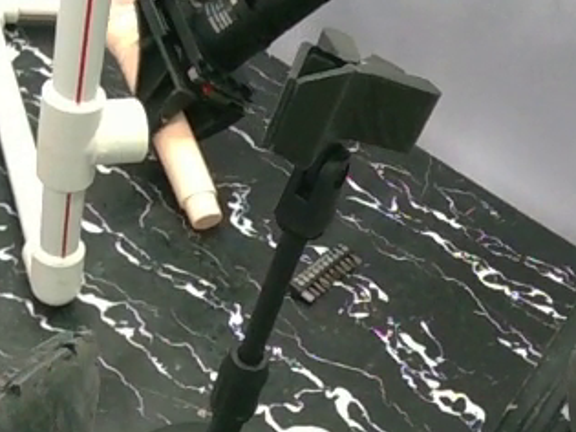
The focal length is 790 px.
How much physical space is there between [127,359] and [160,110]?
0.657 ft

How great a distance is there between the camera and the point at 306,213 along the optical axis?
306 millimetres

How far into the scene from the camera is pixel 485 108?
2.613ft

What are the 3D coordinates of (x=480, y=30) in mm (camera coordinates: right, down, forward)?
(187, -179, 764)

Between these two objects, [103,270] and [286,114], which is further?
[103,270]

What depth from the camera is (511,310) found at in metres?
0.68

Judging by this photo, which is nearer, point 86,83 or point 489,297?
point 86,83

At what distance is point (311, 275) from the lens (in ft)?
2.09

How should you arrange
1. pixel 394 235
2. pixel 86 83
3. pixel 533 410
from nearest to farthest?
pixel 86 83 → pixel 533 410 → pixel 394 235

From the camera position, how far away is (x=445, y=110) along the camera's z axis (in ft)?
2.70

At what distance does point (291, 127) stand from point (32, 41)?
61.6cm

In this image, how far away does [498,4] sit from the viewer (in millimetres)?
743

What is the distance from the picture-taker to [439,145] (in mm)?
828

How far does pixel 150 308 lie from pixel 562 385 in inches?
13.10

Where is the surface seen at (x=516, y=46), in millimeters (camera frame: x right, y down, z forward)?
(219, -161, 749)

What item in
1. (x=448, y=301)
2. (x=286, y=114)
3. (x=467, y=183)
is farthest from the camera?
(x=467, y=183)

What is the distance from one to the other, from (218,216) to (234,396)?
0.28 m

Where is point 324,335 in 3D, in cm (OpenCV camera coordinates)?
(2.9, 9.1, 59.8)

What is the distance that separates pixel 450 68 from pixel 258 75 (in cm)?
20.2

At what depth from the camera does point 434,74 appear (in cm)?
81.4

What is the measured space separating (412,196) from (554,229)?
15.3 cm

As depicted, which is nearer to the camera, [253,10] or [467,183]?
[253,10]

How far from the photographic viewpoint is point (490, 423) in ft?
1.88
